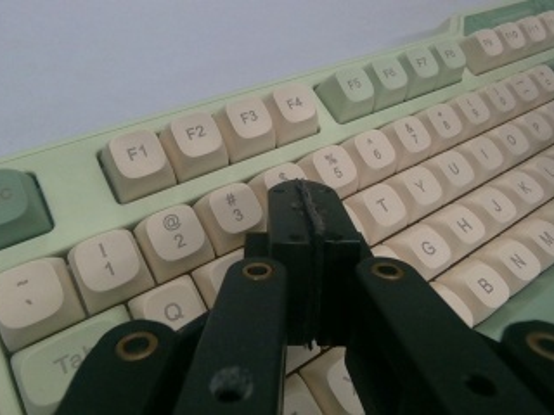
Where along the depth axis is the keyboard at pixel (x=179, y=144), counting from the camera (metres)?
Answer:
I'd estimate 0.112 metres.
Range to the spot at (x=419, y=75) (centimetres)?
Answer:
About 15.7 centimetres from the camera.
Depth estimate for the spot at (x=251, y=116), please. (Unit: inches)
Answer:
Maybe 4.9 inches.
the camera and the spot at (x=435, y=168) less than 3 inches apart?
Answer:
No
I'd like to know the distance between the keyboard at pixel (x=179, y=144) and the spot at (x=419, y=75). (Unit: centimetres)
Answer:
Close to 10.5 centimetres.
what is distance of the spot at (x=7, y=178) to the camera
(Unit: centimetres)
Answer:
The spot at (x=7, y=178) sits about 9.3 centimetres away.
